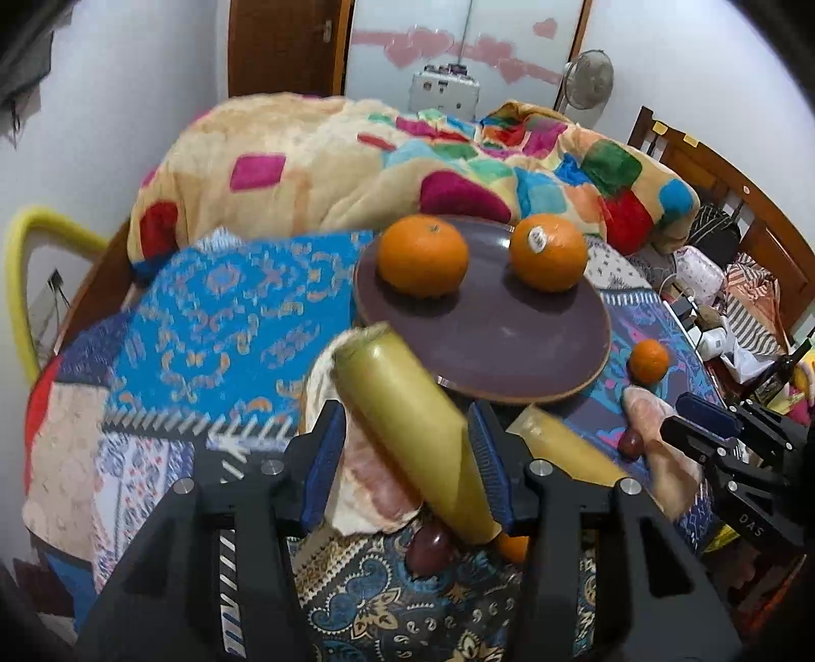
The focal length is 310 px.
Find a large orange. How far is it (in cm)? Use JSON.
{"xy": [423, 256], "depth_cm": 19.2}
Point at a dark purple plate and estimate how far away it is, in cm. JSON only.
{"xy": [502, 341], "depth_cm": 20.5}
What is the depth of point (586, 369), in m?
0.177
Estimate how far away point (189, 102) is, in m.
1.270
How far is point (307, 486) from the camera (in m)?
0.071
